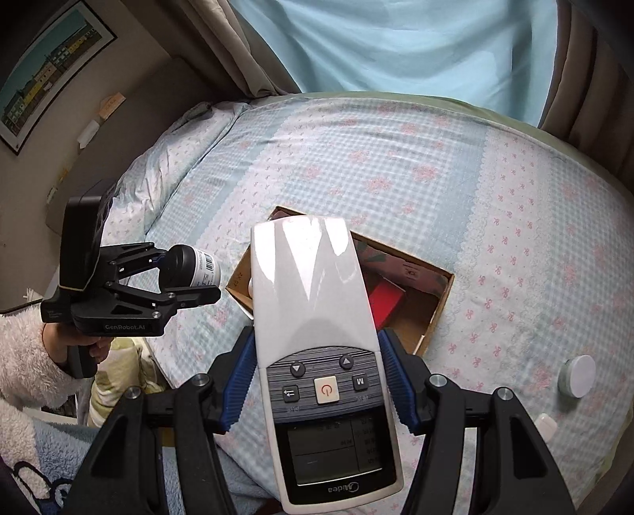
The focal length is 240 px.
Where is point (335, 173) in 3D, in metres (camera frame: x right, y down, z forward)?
(0.045, -0.207, 0.522)

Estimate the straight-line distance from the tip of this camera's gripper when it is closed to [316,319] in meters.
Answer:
0.028

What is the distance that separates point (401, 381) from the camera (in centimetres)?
7.8

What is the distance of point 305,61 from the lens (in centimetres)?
78.3

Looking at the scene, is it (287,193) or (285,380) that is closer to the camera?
(285,380)

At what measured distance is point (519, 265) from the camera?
0.304m

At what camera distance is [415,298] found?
1.159ft

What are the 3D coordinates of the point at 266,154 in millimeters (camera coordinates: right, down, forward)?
(-144, -324, 650)

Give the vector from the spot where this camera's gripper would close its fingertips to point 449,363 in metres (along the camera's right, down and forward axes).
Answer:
(0.197, 0.109, 0.169)

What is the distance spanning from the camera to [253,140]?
71.1 cm

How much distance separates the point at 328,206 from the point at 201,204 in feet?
1.379

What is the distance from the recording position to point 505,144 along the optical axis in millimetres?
391

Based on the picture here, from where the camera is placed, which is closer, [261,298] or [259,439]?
[261,298]

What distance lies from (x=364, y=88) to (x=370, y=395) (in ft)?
3.480

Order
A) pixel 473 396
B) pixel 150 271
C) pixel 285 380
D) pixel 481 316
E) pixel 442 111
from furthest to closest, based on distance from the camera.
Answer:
1. pixel 150 271
2. pixel 442 111
3. pixel 481 316
4. pixel 285 380
5. pixel 473 396

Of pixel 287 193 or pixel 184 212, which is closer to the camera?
pixel 287 193

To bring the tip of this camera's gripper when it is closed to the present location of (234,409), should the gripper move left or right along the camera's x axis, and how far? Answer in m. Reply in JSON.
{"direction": "left", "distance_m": 0.031}

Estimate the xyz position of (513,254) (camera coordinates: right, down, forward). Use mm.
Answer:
(343, -17, 314)

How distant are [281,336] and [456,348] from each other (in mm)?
318

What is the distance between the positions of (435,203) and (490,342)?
0.268 meters

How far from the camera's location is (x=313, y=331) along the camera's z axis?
0.331 feet

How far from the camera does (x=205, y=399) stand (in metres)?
0.069

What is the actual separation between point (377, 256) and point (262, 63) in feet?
3.480

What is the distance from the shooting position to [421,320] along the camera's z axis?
337mm

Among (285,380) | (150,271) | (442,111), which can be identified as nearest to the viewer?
(285,380)

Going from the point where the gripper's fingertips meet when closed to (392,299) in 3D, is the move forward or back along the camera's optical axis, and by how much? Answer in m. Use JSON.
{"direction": "forward", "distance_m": 0.212}

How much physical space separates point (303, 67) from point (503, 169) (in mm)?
932
